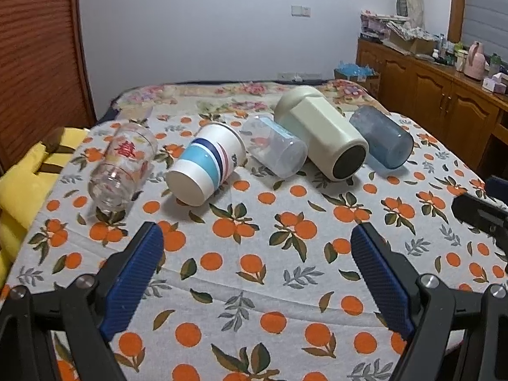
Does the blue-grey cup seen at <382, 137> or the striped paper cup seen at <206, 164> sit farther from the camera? The blue-grey cup
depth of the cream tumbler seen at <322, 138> 32.6 centimeters
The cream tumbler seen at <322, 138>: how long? 15.0 centimeters
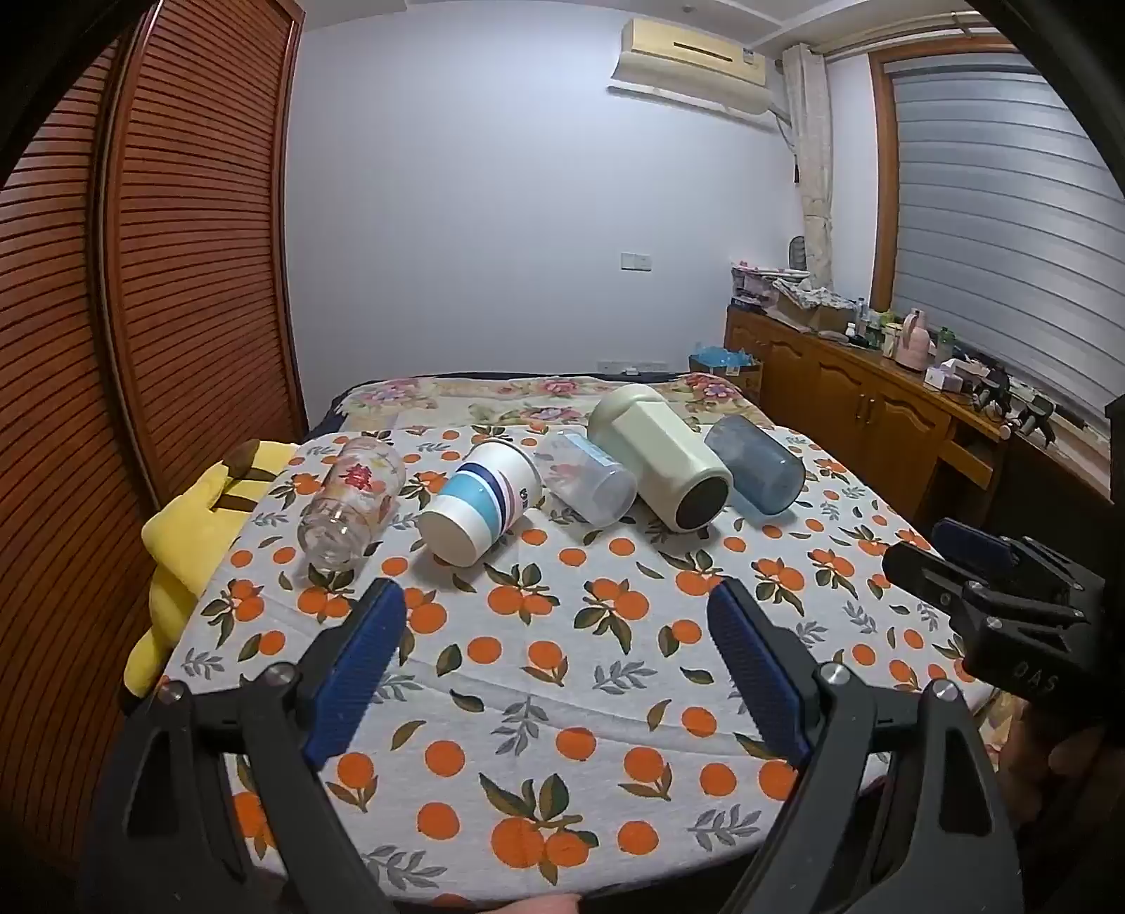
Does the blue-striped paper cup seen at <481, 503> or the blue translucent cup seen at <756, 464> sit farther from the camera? The blue translucent cup
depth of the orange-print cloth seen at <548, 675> 23.1 centimeters
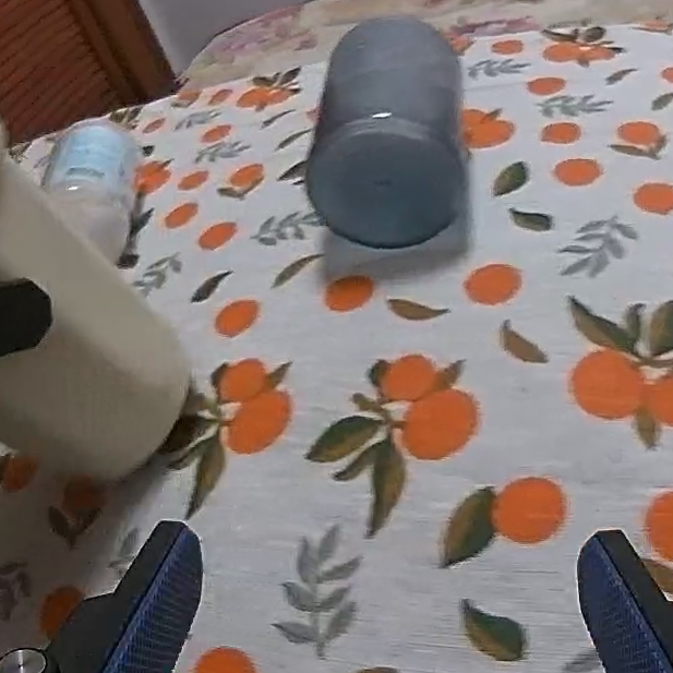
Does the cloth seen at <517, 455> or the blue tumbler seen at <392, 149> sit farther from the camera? The blue tumbler
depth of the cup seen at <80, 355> 18.4 centimeters
